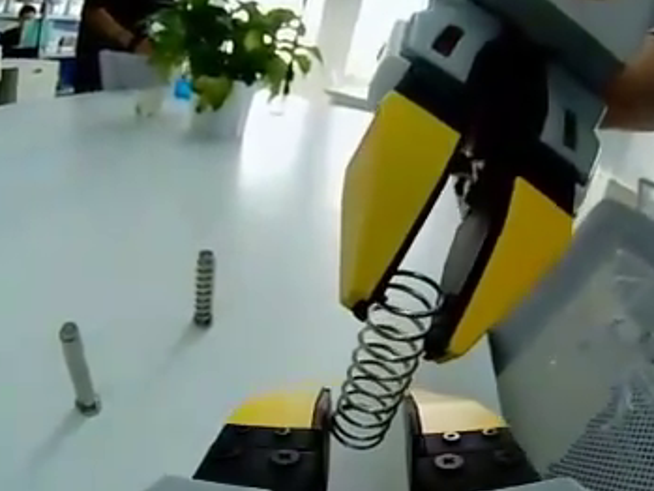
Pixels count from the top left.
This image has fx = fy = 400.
Which has the lower depth value, the surface at (x=83, y=27) or the potted plant located at (x=214, y=47)? Answer in a sentence. -> Of the surface at (x=83, y=27) and the potted plant located at (x=214, y=47), the shallower in depth is the potted plant located at (x=214, y=47).
The surface at (x=549, y=128) is how far from the camera in mm? Answer in a sentence. -> The camera is separated from the surface at (x=549, y=128) by 104 mm.
Would you say the surface at (x=23, y=250) lies more than 440 mm from where the camera is? Return a boolean. -> false
Depth estimate for the surface at (x=349, y=253), please. (in mm) Answer in a sentence. -> Along the camera's viewing axis, the surface at (x=349, y=253) is 77 mm out.
Between the potted plant located at (x=214, y=47) and the surface at (x=349, y=253), what's the distance in mm? Answer in a sentence. -> The potted plant located at (x=214, y=47) and the surface at (x=349, y=253) sit about 770 mm from each other.
Between the surface at (x=83, y=27) and the surface at (x=197, y=416), what's the distance in mm? Answer in a sentence. -> The vector from the surface at (x=83, y=27) to the surface at (x=197, y=416) has a length of 1426 mm.
